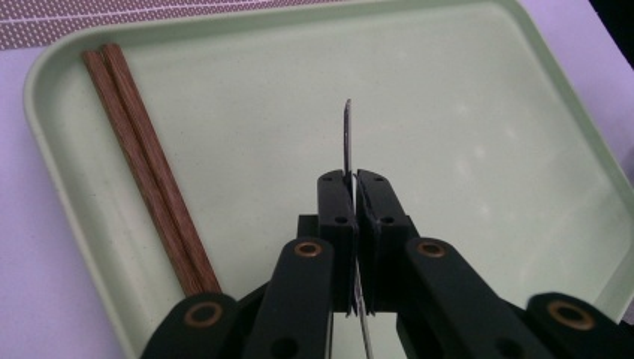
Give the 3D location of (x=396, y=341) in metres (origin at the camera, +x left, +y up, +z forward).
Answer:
(-0.039, -0.081, 0.160)

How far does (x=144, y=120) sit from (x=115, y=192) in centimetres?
3.1

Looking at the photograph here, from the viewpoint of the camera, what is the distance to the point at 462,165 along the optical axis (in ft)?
0.71

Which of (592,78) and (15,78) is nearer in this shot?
(15,78)

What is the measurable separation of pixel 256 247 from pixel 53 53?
109mm

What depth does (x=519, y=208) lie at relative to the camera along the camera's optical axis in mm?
231

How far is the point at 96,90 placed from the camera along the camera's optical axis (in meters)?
0.13

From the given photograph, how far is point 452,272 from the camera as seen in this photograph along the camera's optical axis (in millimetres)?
61

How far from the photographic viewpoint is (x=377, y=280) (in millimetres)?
77

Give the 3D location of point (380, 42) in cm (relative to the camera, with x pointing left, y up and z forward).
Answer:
(-4.2, 9.2, 21.8)

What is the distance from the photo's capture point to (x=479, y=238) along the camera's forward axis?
20.5 cm

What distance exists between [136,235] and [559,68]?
1.196 ft

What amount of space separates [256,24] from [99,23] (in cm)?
7.3

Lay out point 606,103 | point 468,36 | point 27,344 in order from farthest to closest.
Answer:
point 606,103, point 468,36, point 27,344

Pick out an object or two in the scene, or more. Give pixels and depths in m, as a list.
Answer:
- chopsticks [145, 168]: 0.130 m

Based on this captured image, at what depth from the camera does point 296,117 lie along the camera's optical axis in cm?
17.3

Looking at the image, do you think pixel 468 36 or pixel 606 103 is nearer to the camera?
pixel 468 36

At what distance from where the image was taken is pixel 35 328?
10.8cm
